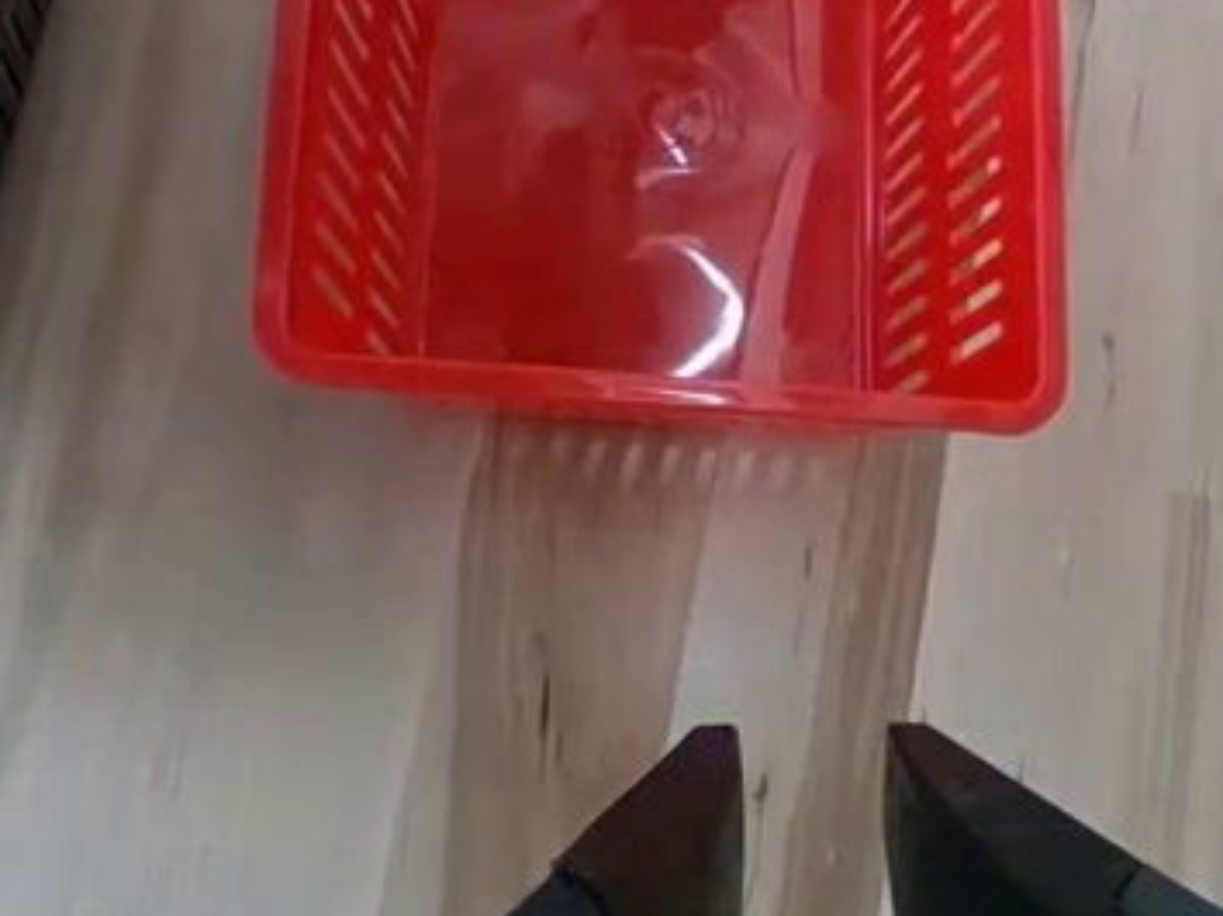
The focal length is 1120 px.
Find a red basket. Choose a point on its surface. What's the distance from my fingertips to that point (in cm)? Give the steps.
Where the fingertips would meet: at (828, 787), depth ≈ 11.0 cm
Red basket: at (665, 178), depth ≈ 21.7 cm
Ahead = object depth - fingertip depth = 21.7 - 11.0 = 10.7 cm
Right of the fingertips ≈ -2.2 cm
Down from the fingertips ≈ -9.9 cm
Straight-line distance = sqrt(ahead^2 + right^2 + down^2) = sqrt(10.7^2 + (-2.2)^2 + (-9.9)^2) = 14.7 cm
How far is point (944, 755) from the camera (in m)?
0.098
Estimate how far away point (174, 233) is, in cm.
20.3
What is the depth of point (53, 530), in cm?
19.2
